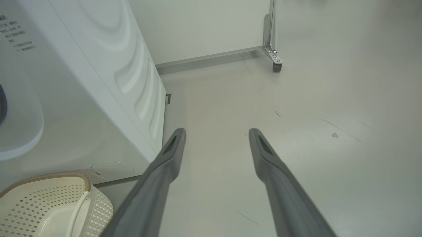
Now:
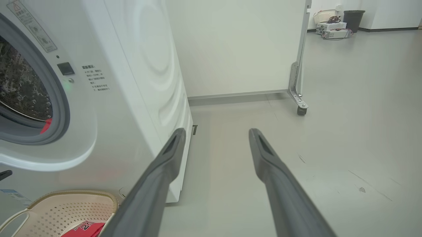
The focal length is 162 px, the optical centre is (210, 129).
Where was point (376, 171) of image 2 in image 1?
[349, 118]
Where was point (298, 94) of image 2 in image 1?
[273, 50]
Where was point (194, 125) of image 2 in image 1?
[168, 94]
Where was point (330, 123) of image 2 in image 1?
[305, 77]
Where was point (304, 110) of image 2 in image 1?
[279, 65]
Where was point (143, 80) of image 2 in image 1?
[85, 36]
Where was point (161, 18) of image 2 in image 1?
out of view
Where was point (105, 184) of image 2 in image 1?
[73, 165]
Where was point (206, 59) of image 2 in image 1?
[169, 15]
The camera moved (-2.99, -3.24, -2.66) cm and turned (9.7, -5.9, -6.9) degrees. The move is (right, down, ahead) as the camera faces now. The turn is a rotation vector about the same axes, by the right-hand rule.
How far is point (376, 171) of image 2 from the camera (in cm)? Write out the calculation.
Same point in image 1: (349, 118)
Lens distortion: too large to triangulate
Depth ≈ 53.7 cm
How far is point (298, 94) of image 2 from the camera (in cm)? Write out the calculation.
Same point in image 1: (273, 50)
Lens distortion: small
Without the rotation = (273, 50) rotated by (-9.7, 5.9, 6.9) degrees = (296, 87)
Parallax in y = 87 − 94 = -7 px, too small to triangulate
Depth ≈ 96.2 cm
